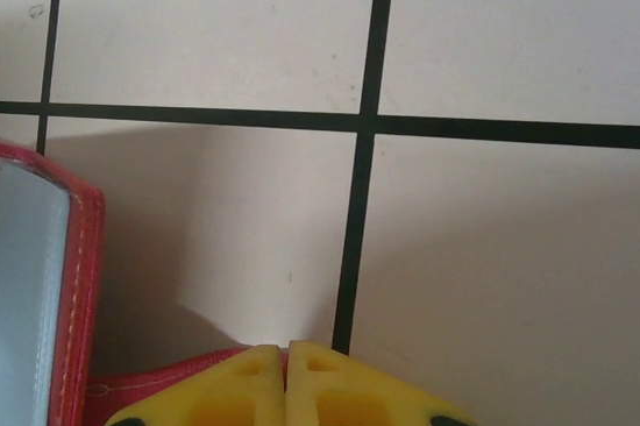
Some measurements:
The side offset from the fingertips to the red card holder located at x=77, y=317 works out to 4.3 centimetres left.
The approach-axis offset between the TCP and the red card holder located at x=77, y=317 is 0.5 centimetres.
